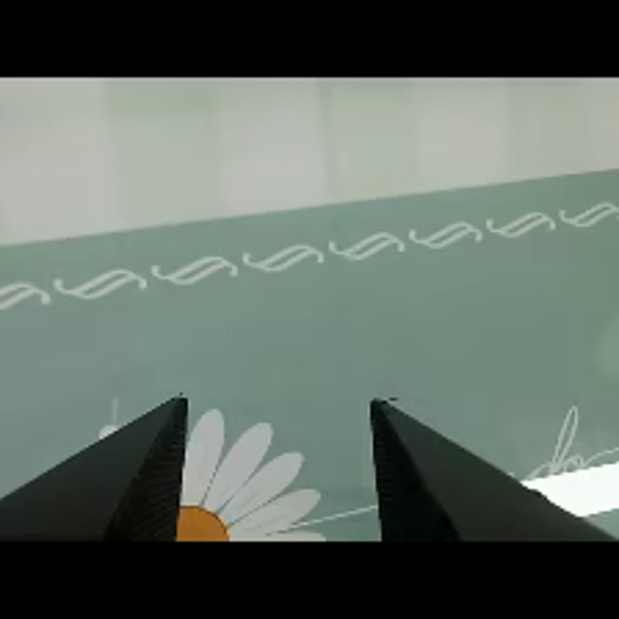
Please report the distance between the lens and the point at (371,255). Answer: The camera sees the point at (371,255) at a depth of 10.7 inches.
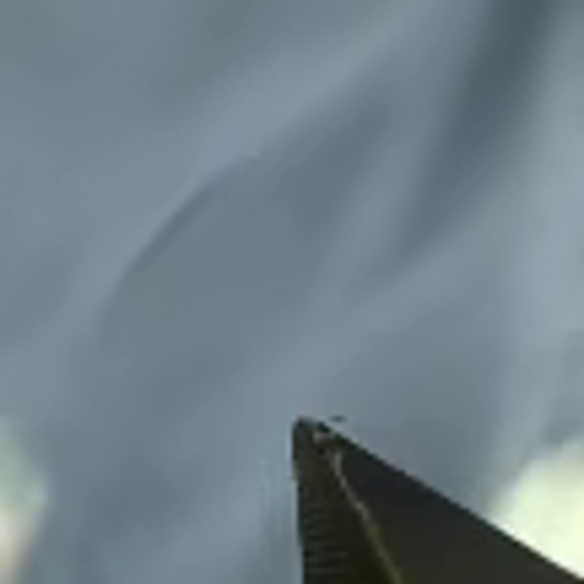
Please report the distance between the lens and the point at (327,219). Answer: The camera sees the point at (327,219) at a depth of 12.4 inches.
